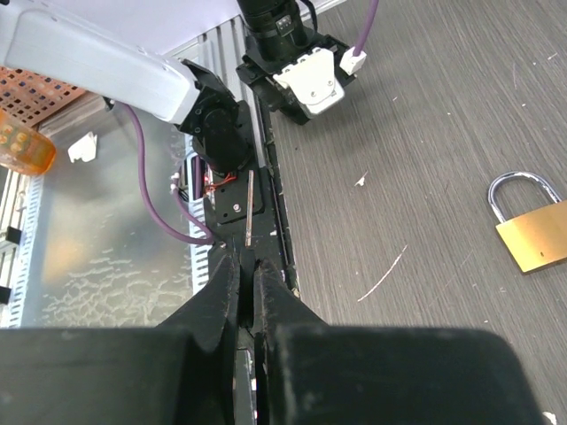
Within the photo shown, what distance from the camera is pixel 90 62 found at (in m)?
0.339

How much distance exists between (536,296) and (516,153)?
0.491ft

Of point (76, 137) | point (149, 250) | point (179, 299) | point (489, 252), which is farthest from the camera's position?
point (76, 137)

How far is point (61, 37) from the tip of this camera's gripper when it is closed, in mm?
294

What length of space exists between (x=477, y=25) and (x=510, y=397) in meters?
0.576

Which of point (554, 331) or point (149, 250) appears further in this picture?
point (149, 250)

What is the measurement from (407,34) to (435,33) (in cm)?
3.6

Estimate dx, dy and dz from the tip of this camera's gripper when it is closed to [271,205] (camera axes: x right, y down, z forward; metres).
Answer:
(-0.002, -0.029, 0.356)

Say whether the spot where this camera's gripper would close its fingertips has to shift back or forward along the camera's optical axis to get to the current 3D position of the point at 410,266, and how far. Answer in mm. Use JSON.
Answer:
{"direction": "forward", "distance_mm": 262}

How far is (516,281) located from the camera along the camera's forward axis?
0.370 meters

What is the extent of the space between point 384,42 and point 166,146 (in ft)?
1.211

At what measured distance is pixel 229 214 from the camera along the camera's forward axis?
51.2 cm

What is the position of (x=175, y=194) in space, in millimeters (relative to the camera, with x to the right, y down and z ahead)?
(-163, -27, 568)

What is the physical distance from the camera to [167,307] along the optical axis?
1.627 ft

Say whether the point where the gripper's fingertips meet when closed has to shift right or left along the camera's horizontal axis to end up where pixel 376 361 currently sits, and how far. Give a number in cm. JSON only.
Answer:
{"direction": "right", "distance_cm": 2.2}

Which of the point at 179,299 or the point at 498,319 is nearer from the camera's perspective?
the point at 498,319

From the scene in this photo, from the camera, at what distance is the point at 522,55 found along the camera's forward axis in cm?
46.0

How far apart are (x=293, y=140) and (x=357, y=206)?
0.464 feet

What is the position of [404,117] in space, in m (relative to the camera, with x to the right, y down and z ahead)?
(0.148, -0.117, 0.485)

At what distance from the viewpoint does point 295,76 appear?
1.326 ft

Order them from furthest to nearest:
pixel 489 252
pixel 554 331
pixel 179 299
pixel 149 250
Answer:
pixel 149 250, pixel 179 299, pixel 489 252, pixel 554 331

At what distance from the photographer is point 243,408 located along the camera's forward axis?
40.5 centimetres

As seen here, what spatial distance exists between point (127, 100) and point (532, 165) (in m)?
0.418

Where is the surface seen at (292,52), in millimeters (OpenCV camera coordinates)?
(9, -176, 425)

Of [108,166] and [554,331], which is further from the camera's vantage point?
[108,166]

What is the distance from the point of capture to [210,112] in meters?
0.433

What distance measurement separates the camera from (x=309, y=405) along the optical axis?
30 millimetres
